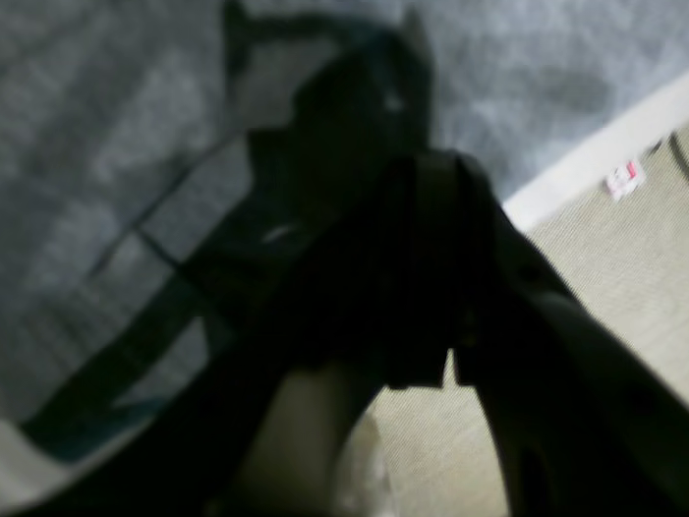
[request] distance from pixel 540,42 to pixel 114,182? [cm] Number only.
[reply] 10.2
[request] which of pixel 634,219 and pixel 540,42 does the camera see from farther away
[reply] pixel 634,219
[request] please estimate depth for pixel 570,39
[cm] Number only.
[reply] 11.6
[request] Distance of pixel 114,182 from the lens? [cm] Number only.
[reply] 12.9
